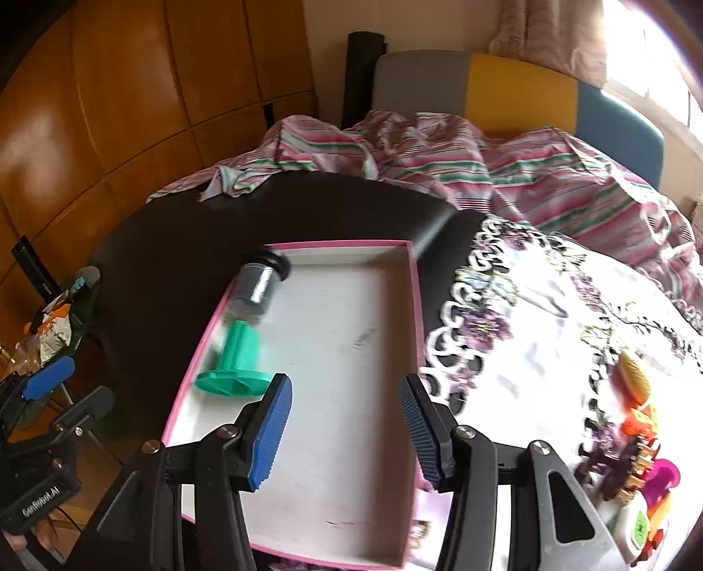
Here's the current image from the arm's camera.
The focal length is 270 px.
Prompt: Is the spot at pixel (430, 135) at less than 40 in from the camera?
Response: Yes

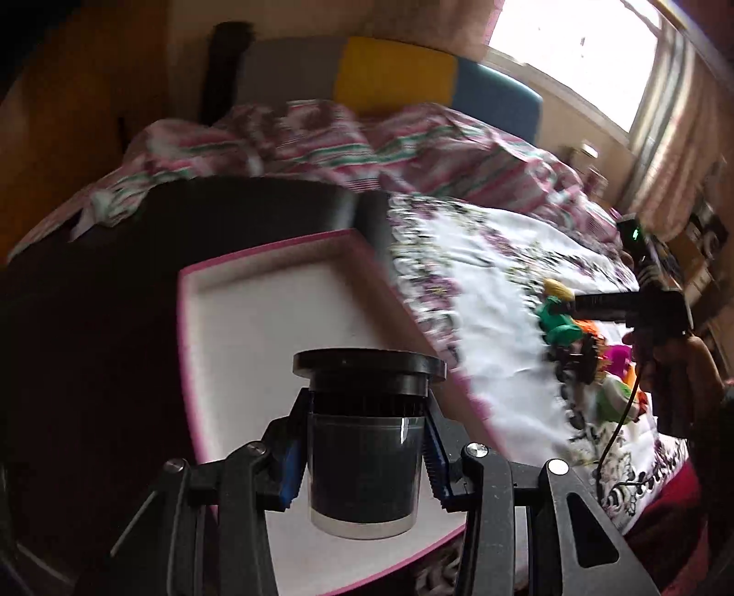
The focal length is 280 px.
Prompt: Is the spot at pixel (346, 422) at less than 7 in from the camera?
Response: Yes

